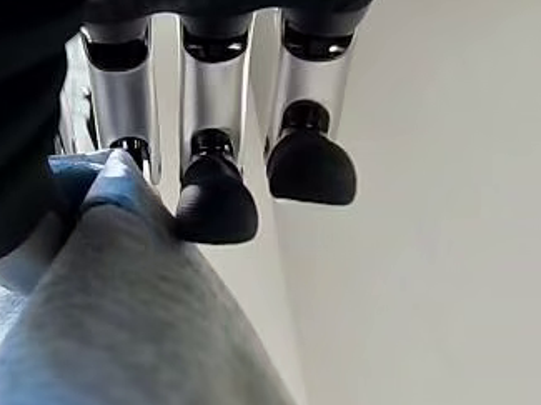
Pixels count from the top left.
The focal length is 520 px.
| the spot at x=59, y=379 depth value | 8.5 cm |
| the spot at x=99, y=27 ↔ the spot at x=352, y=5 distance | 5.2 cm |
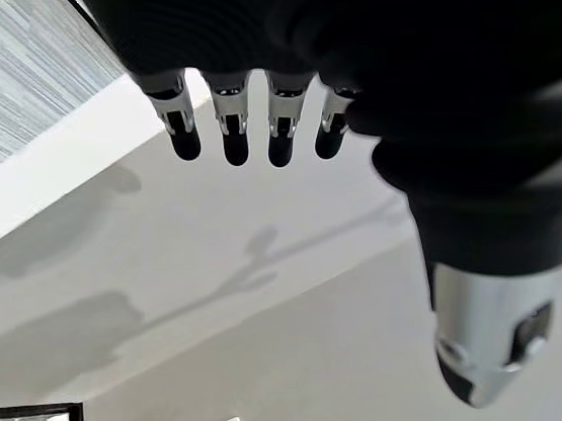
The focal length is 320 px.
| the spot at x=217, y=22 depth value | 7.2 cm |
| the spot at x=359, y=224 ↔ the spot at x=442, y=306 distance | 44.0 cm |
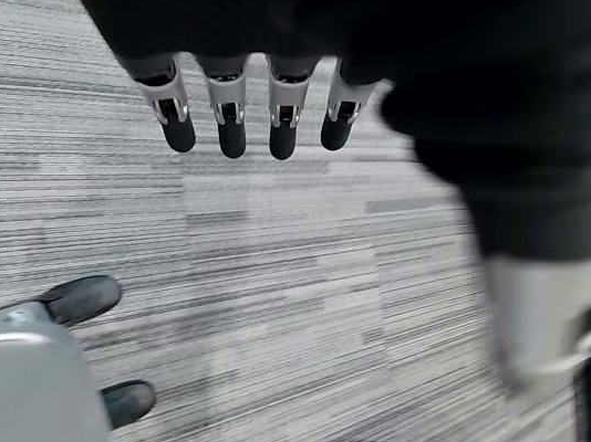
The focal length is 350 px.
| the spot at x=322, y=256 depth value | 73.5 cm |
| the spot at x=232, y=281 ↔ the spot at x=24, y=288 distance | 32.6 cm |
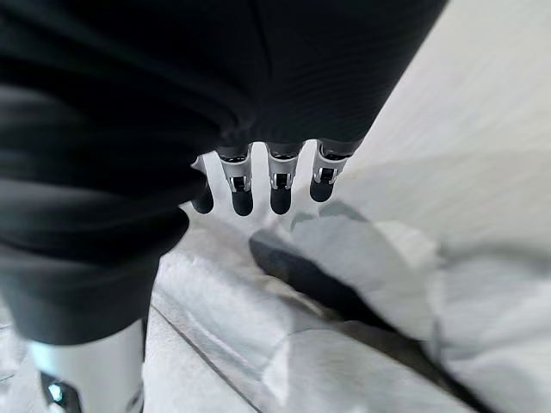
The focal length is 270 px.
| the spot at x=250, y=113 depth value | 7.0 cm |
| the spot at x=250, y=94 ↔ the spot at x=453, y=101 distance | 14.3 cm |
